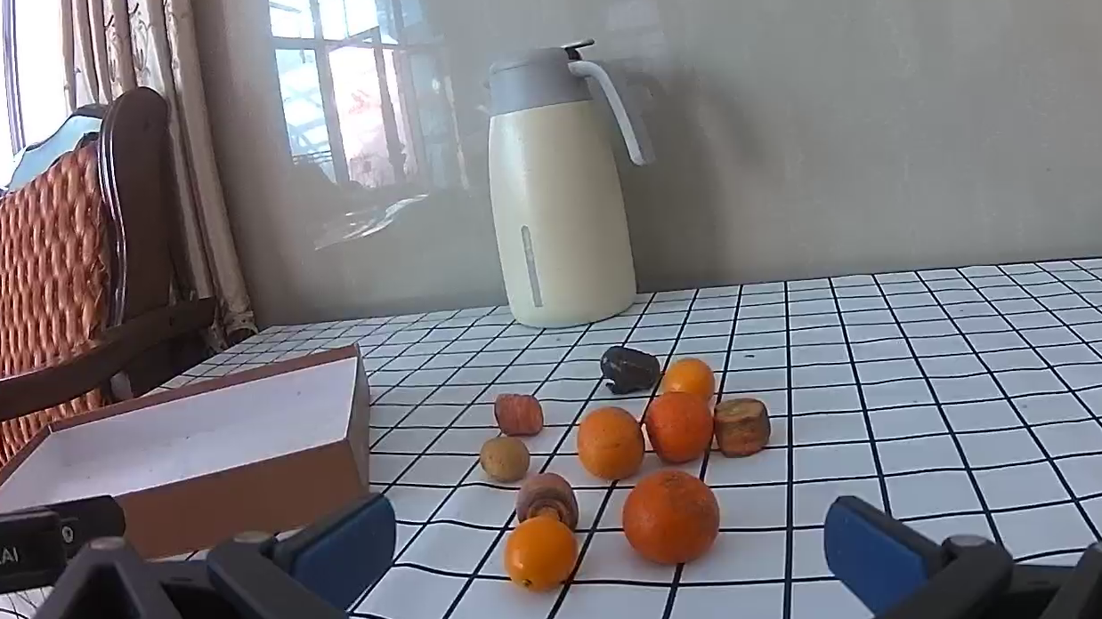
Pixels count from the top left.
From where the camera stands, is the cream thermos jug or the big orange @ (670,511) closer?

big orange

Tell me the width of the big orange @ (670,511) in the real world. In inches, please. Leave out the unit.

1.6

